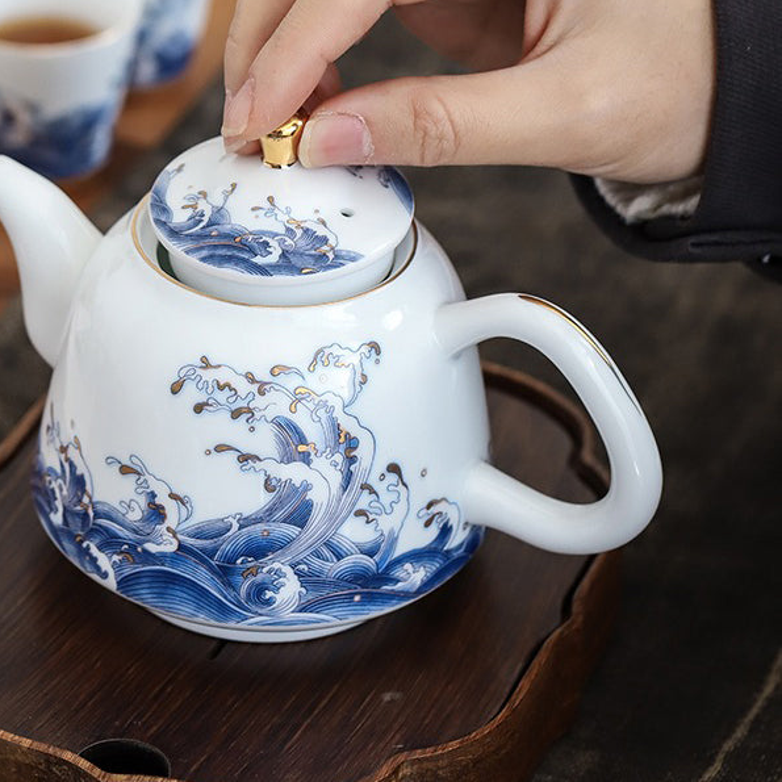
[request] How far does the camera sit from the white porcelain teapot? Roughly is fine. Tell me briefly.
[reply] Estimated at 0.50 metres.
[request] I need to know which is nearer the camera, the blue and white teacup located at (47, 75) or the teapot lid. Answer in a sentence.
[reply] The teapot lid is closest.
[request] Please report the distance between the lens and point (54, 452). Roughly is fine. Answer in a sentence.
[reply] I'd say 0.53 metres.
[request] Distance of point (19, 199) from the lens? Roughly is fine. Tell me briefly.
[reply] 0.54 metres, roughly.
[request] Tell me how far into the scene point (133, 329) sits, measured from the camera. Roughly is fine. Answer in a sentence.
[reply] It's about 0.51 metres away.
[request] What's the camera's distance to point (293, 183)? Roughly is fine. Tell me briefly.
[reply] Looks like 0.51 metres.
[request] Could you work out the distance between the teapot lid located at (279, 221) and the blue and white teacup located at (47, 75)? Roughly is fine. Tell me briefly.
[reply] ~0.21 metres
